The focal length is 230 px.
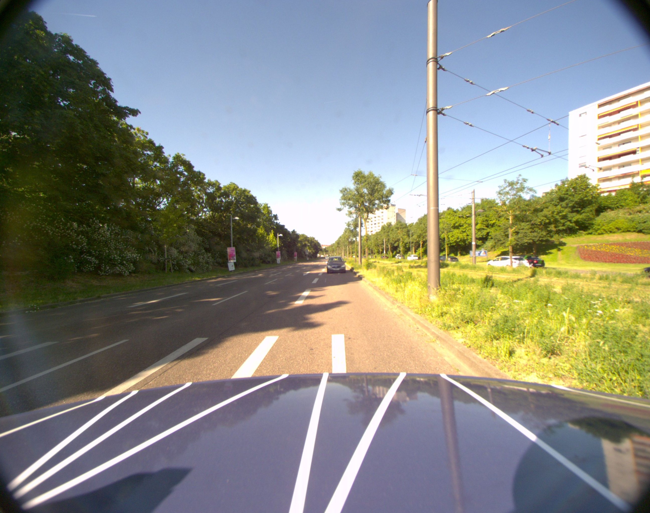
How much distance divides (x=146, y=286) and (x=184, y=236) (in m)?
10.9

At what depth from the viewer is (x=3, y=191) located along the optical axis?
10334mm

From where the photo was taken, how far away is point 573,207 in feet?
118

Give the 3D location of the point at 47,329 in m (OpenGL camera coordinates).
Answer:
(-7.49, -1.88, -6.12)

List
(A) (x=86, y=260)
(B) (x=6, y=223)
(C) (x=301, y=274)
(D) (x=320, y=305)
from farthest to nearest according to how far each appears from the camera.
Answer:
1. (C) (x=301, y=274)
2. (A) (x=86, y=260)
3. (B) (x=6, y=223)
4. (D) (x=320, y=305)

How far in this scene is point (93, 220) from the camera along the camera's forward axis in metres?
15.4

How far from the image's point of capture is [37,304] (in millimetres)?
8595

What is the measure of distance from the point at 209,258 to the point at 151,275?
402 inches

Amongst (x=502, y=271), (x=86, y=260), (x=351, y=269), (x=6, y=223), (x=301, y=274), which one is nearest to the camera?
(x=6, y=223)

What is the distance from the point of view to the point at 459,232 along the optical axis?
154ft

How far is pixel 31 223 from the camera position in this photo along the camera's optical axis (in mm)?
11896

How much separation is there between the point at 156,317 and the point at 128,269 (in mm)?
11093

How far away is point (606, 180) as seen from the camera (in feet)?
194

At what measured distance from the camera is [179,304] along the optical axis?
8884 millimetres

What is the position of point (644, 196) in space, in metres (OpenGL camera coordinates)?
(49.84, 9.78, -35.76)

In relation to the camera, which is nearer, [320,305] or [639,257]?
[320,305]

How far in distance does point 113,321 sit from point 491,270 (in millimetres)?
21612

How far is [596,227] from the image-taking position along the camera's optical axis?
3419 centimetres

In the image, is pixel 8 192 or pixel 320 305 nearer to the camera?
pixel 320 305

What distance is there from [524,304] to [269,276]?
18458 mm

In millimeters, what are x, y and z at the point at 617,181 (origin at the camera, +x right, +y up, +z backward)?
(72268, 19181, -56595)

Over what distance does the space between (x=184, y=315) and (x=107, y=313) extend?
114 inches

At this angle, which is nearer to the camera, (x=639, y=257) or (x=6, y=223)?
(x=6, y=223)
